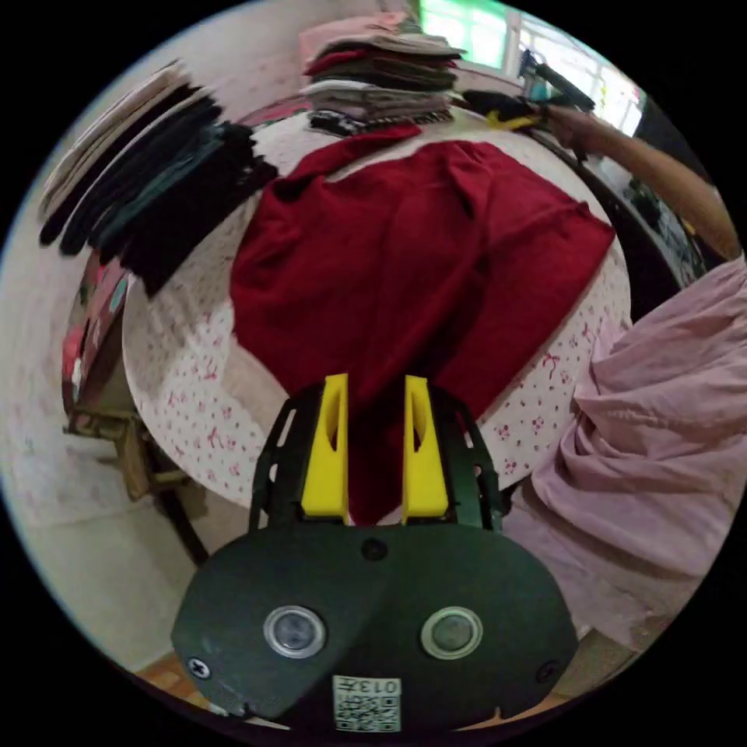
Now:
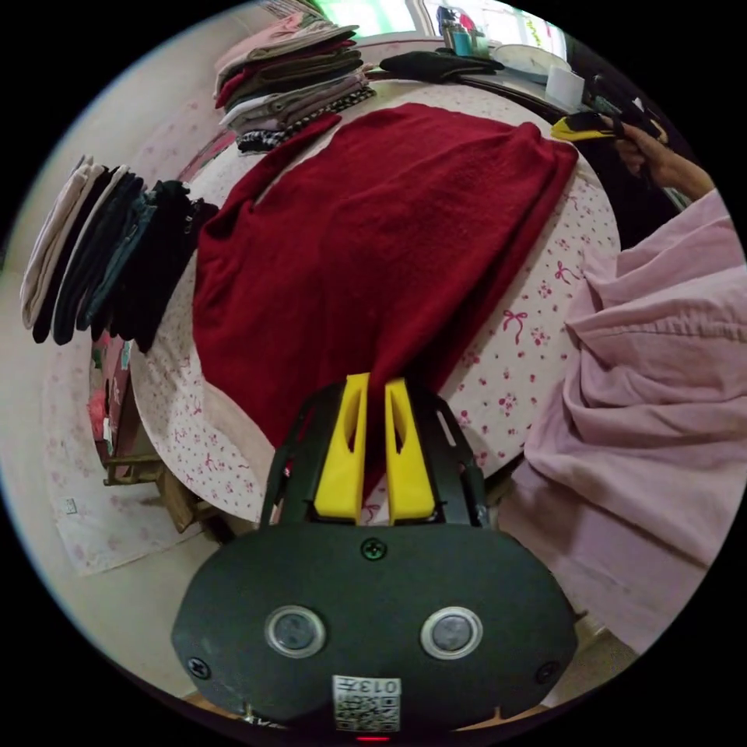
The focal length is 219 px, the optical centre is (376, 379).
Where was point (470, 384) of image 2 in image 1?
[513, 404]
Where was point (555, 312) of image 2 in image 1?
[578, 361]
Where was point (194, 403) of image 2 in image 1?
[208, 367]
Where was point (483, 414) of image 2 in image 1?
[519, 430]
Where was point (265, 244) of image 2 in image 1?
[338, 224]
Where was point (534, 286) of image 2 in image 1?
[567, 337]
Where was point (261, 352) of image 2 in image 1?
[320, 331]
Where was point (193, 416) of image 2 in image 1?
[202, 381]
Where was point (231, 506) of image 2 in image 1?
[233, 492]
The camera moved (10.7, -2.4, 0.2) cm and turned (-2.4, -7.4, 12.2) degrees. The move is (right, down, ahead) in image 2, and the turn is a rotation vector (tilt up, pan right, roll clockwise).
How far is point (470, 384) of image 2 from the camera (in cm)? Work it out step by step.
Same point in image 1: (513, 404)
Lens distortion: too large to triangulate
Depth by eye ≈ 21.9 cm
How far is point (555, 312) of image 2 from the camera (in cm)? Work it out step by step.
Same point in image 1: (578, 361)
Lens distortion: too large to triangulate
Depth by eye ≈ 19.8 cm
